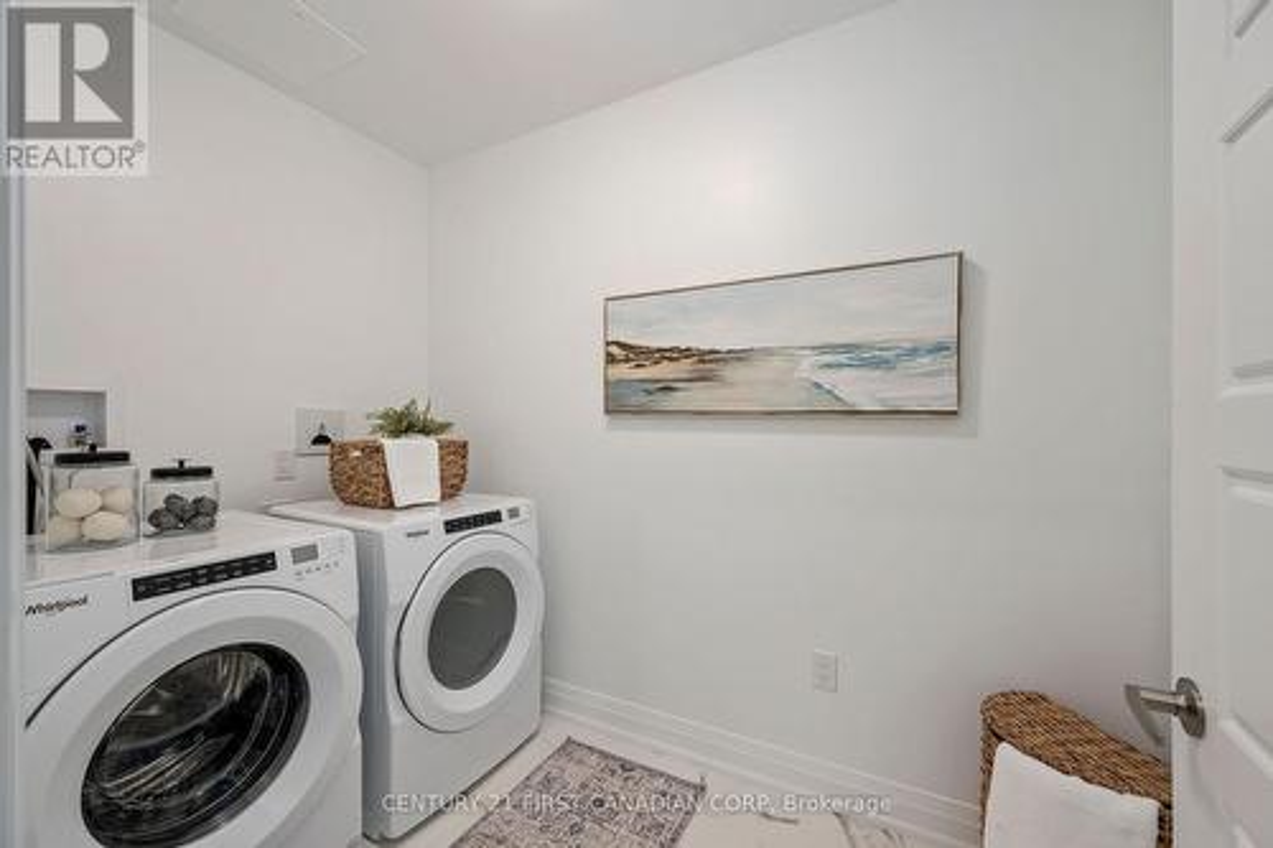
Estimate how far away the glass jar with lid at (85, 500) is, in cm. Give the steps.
Edges: (91, 450), (91, 548)
Real size ≈ 20.5 cm
Size in pixels = 548 − 450 = 98 px
Focal length ≈ 530 px
Depth = focal length × real size / size in pixels = 530 × 20.5 / 98 = 110.9 cm
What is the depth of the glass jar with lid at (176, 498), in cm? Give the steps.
Edges: (142, 498), (220, 498)
Real size ≈ 18.9 cm
Size in pixels = 220 − 142 = 78 px
Depth = focal length × real size / size in pixels = 530 × 18.9 / 78 = 128.4 cm
